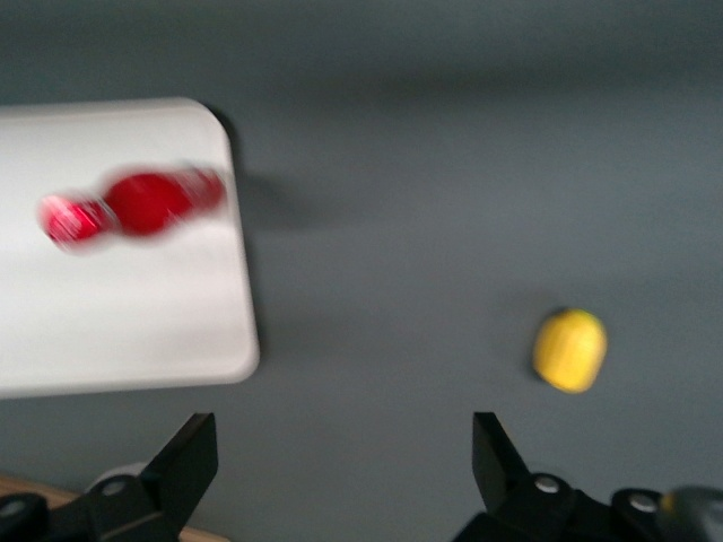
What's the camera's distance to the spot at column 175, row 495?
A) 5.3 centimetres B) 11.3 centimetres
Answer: B
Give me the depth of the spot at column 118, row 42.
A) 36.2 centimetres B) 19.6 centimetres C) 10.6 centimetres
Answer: A
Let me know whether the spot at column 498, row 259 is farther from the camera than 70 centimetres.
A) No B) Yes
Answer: A
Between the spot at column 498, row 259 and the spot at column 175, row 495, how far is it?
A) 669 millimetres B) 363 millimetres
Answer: B
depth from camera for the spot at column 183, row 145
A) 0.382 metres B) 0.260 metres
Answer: A
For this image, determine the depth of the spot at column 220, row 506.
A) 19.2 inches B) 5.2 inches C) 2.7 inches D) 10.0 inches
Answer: A
